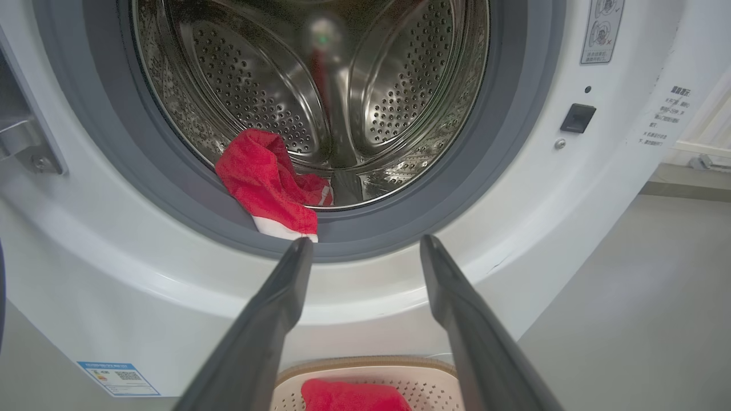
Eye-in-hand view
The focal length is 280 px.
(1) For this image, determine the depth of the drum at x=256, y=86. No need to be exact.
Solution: 20 in
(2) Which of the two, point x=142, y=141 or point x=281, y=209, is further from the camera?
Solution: point x=281, y=209
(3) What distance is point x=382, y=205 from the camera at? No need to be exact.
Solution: 12 in
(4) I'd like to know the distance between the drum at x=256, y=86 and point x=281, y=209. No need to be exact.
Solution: 13 in
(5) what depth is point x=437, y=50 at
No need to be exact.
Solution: 20 in
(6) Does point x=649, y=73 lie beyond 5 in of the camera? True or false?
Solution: true
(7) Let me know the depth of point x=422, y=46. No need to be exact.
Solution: 20 in
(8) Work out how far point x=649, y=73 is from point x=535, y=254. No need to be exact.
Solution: 7 in
